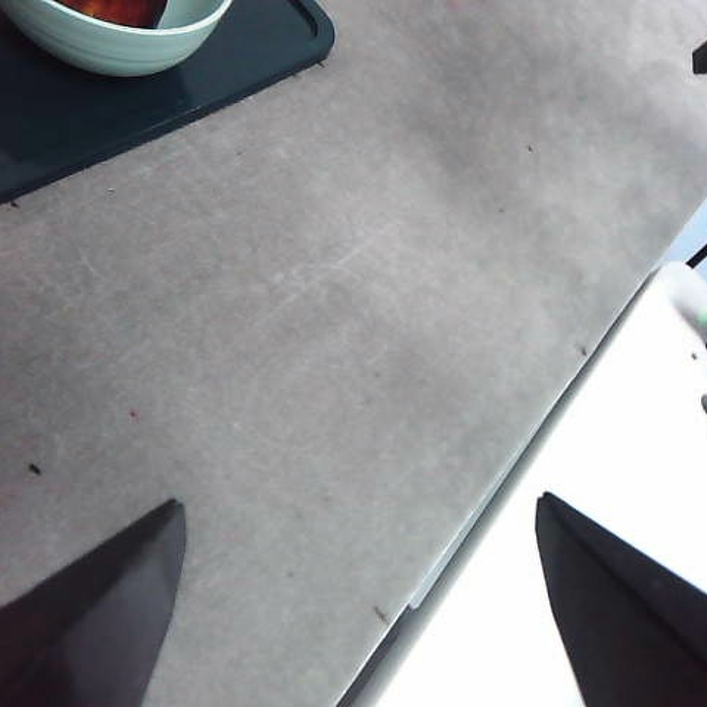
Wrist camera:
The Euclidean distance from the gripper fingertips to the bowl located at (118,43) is 0.271 m.
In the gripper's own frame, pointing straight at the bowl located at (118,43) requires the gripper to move up.
